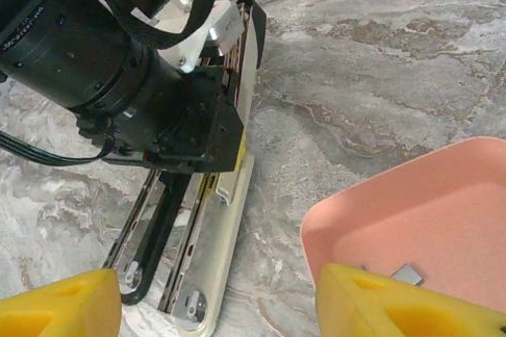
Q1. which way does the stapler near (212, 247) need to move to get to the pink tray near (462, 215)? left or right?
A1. right

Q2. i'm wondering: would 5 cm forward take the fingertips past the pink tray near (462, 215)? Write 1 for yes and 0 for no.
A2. 0

